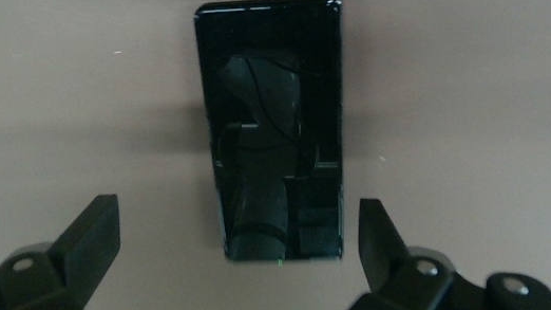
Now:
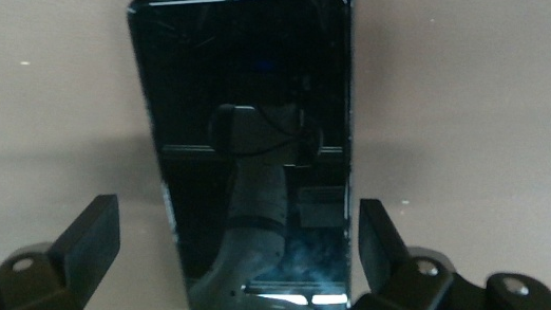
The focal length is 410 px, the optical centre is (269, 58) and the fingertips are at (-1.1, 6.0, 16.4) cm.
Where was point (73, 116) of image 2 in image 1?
[147, 91]
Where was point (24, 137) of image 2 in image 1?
[109, 106]
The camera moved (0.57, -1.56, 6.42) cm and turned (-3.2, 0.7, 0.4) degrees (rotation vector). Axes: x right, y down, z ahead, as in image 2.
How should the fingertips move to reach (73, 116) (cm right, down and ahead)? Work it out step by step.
Match in image 1: (147, 91)
Lens distortion: small
Without the rotation = (147, 91) rotated by (3.2, -0.7, -0.4) degrees = (142, 69)
Disparity in x = 142 - 73 = 69 px
Pixels from centre = 142 - 269 = -127 px
Depth = (focal length * move right - pixels from centre * move ahead) / disparity = (410 * 0.57 - (-127) * 6.42) / 69 = (233.7 - (-815.34)) / 69 = 1049.04 / 69 = 15.2 cm
Right of the camera = (x - centre x) * depth / focal length = (73 - 269) * 15.2 / 410 = -7.3 cm
Down from the camera = (y - centre y) * depth / focal length = (116 - 58) * 15.2 / 410 = 2.2 cm
Offset = (right, down, depth) - fingertips = (-7.3, 2.2, 15.2) - (-1.1, 6.0, 16.4) = (-6.2, -3.8, -1.2) cm
Between the fingers? no
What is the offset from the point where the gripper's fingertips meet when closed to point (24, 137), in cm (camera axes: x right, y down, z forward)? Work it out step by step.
Match in image 1: (109, 106)
Lens distortion: small
Without the rotation = (109, 106) rotated by (3.2, -0.7, -0.4) degrees = (104, 84)
Disparity in x = 104 - 24 = 80 px
Pixels from centre = 104 - 269 = -165 px
Depth = (focal length * move right - pixels from centre * move ahead) / disparity = (410 * 0.57 - (-165) * 6.42) / 80 = (233.7 - (-1059.3)) / 80 = 1293 / 80 = 16.2 cm
Right of the camera = (x - centre x) * depth / focal length = (24 - 269) * 16.2 / 410 = -9.7 cm
Down from the camera = (y - centre y) * depth / focal length = (137 - 58) * 16.2 / 410 = 3.1 cm
Offset = (right, down, depth) - fingertips = (-9.7, 3.1, 16.2) - (-1.1, 6.0, 16.4) = (-8.6, -2.9, -0.2) cm
Between the fingers? no
